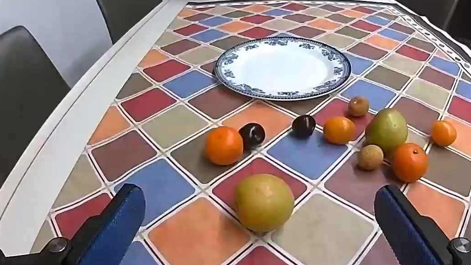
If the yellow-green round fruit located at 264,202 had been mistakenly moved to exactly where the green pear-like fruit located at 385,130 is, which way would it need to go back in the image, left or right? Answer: Left.
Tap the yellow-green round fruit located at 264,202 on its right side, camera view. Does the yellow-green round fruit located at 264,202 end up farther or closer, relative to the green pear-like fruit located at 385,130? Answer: Farther.
